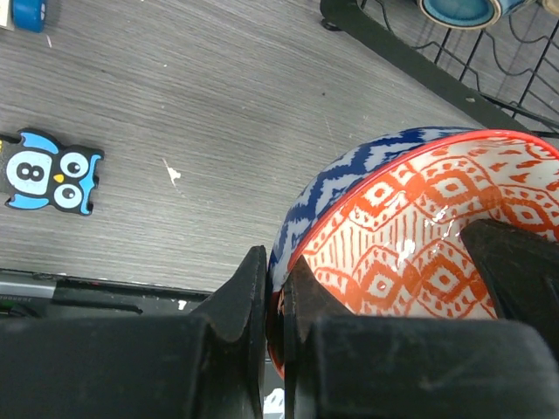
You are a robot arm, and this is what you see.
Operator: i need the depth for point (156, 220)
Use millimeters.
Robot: 312 mm from the camera.
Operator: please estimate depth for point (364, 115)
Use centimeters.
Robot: 35.7 cm.
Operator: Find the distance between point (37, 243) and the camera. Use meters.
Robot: About 0.283 m from the camera.
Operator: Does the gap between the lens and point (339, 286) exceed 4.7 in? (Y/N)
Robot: Y
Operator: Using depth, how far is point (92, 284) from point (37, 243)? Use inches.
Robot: Looks like 2.1 in.
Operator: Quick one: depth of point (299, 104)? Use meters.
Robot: About 0.330 m from the camera.
